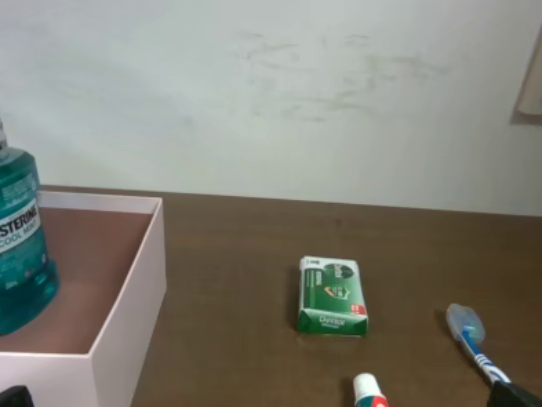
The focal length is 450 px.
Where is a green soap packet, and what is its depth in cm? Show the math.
Location: (333, 315)
Opposite edges: (299, 295), (362, 295)
Size in the image = 362 − 299 = 63 px
Real size ≈ 5.4 cm
Distance = focal length × real size ÷ size in the image = 450 × 5.4 ÷ 63 = 38.6 cm
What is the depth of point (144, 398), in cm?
30.7
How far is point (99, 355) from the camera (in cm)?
22.5
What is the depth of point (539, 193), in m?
0.623
